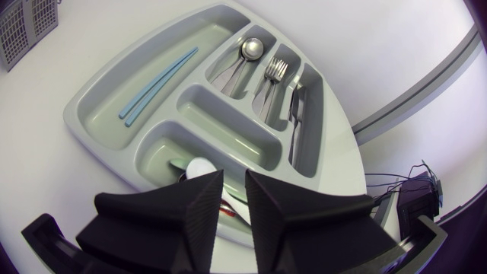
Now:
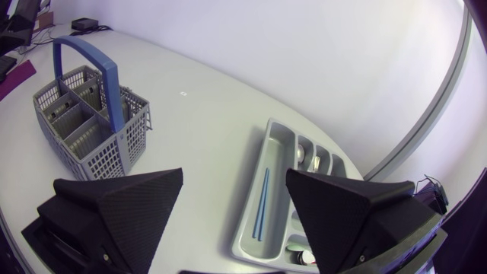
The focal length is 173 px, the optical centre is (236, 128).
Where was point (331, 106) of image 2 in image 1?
[320, 31]
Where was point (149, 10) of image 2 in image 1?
out of view
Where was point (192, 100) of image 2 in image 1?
out of view
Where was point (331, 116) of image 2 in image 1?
[319, 42]
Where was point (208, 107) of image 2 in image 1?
out of view
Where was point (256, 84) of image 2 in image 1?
out of view
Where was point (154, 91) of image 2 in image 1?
out of view
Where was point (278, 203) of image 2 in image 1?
hidden
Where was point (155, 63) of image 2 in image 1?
out of view
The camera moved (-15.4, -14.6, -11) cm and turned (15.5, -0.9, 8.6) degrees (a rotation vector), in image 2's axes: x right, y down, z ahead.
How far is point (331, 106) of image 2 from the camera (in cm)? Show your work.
In image 1: (320, 31)
Lens distortion: too large to triangulate
Depth ~ 66.8 cm
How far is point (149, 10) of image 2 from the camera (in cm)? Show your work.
In image 1: out of view, so can't triangulate
Depth ~ 62.3 cm
